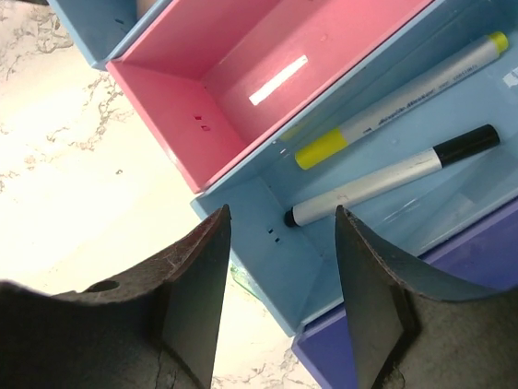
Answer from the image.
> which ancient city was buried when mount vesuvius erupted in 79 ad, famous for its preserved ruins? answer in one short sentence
pompeii was buried by the eruption of mount vesuvius.
> How far should the hand move laterally to line up with the yellow-tipped marker near column 408, row 99, in centimeters?
Roughly 6.8 centimetres to the right.
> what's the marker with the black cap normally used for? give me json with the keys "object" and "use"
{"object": "marker with black cap", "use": "writing or drawing"}
> State the distance between the gripper fingertips and the pink bin near column 270, row 29. (Unit: centimeters)
The pink bin near column 270, row 29 is 12.2 centimetres away.
> Left of the end effector or right of it, where's the black-and-white marker near column 390, row 178?
From what I can see, right.
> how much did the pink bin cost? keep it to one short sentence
i can't tell the pink bin's price from a photo.
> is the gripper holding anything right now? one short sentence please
no, its fingers are open with nothing gripped between them.
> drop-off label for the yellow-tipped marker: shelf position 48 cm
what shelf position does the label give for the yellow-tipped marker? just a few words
48 cm
